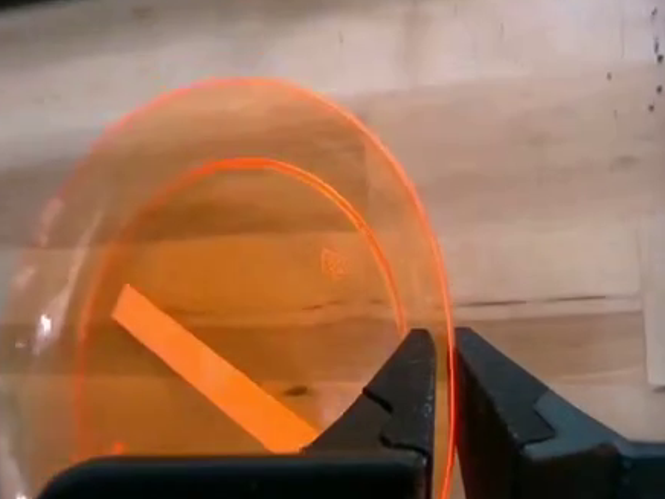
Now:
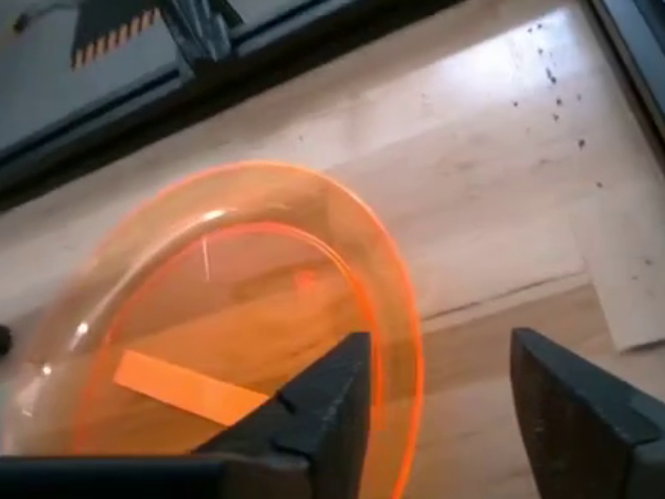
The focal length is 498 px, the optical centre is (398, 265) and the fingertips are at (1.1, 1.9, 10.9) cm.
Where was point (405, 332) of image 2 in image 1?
[432, 319]
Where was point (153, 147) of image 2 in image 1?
out of view
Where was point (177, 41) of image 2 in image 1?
out of view
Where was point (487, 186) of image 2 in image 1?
[555, 171]
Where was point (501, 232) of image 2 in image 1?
[559, 230]
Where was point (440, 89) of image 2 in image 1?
[523, 25]
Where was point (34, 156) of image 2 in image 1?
out of view
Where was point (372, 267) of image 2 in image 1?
[404, 238]
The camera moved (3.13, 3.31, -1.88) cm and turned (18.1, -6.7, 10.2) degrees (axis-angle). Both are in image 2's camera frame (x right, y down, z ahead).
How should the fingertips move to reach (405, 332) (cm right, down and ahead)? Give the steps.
Match in image 1: (432, 319)
Lens distortion: small
Corrected for the turn = (432, 319) rotated by (-18.1, 6.7, -10.2) degrees = (522, 478)
Shift in y = 478 - 332 = 146 px
Pixels from centre = 478 - 265 = 213 px
Depth = (focal length * move down - pixels from centre * move ahead) / shift = (498 * 3.31 - 213 * (-1.88)) / 146 = (1648.38 - (-400.44)) / 146 = 2048.82 / 146 = 14.0 cm
Right of the camera = (x - centre x) * depth / focal length = (405 - 398) * 14.0 / 498 = 0.2 cm
Down from the camera = (y - centre y) * depth / focal length = (332 - 265) * 14.0 / 498 = 1.9 cm
From the fingertips = (right, down, depth) - fingertips = (0.2, 1.9, 14.0) - (1.1, 1.9, 10.9) = (-0.9, 0.0, 3.1) cm
Would the fingertips close on that exact spot? no
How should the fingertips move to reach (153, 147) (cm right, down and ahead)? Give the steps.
Match in image 1: out of view, so can't triangulate
Depth by eye: about 23.2 cm
Right of the camera = (x - centre x) * depth / focal length = (153 - 398) * 23.2 / 498 = -11.4 cm
Down from the camera = (y - centre y) * depth / focal length = (147 - 265) * 23.2 / 498 = -5.5 cm
From the fingertips = (right, down, depth) - fingertips = (-11.4, -5.5, 23.2) - (1.1, 1.9, 10.9) = (-12.5, -7.4, 12.3) cm
Would the fingertips close on that exact spot? no
